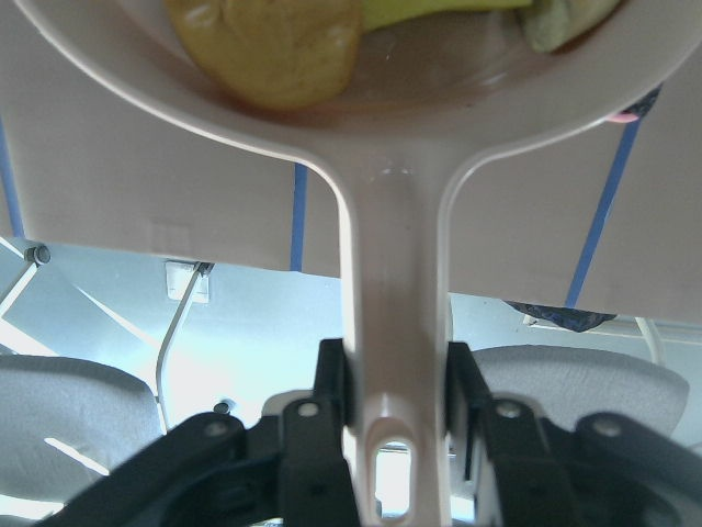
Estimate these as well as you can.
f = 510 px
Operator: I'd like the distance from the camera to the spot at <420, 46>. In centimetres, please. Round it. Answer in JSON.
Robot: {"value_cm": 17}
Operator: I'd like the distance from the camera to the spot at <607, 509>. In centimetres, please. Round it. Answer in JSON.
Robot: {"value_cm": 10}
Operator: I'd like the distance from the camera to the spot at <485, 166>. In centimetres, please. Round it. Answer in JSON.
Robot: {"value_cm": 39}
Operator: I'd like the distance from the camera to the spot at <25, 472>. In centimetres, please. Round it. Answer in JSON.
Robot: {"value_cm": 110}
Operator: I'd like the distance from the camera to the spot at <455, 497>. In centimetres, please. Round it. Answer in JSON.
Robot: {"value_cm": 17}
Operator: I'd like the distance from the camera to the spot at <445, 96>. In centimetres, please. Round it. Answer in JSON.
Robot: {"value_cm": 17}
